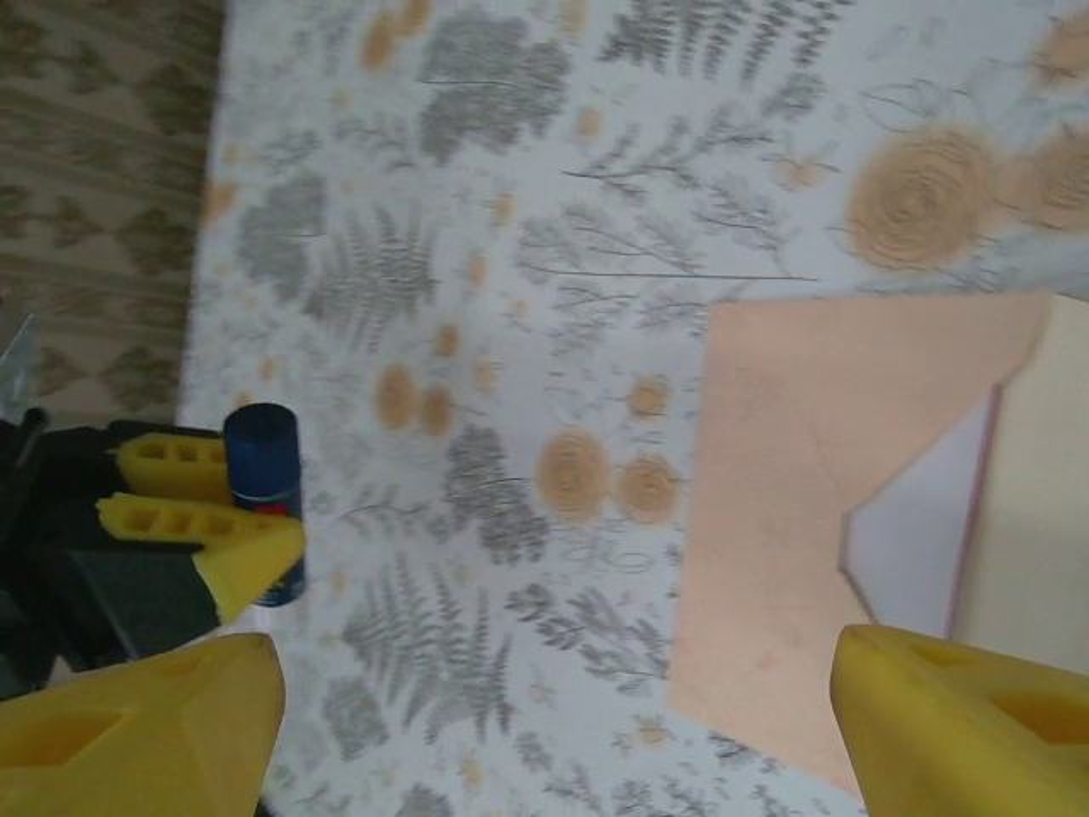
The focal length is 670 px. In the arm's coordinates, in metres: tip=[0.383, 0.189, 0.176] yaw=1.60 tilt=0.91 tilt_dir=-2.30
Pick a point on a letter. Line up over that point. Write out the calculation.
Letter: pixel (911, 545)
Where the gripper would land: (894, 564)
Error right in the picture: about 0.005 m
Error up in the picture: about 0.006 m
Picture right, in the arm's axes = (cos(yaw), sin(yaw)) = (cos(1.60), sin(1.60)) = (-0.029, 1.000)
Picture up, in the arm's axes = (-sin(yaw), cos(yaw)) = (-1.000, -0.029)
Move = error right * picture right + error up * picture up = 0.005 * (-0.029, 1.000) + 0.006 * (-1.000, -0.029) = (-0.006, 0.005) m
New position = tip + move = (0.383, 0.189) + (-0.006, 0.005) = (0.377, 0.194) m
Length of the move = sqrt((-0.006)^2 + 0.005^2) = 0.008 m
Lined up already (within 0.02 m)? 0.008 < 0.02, so yes
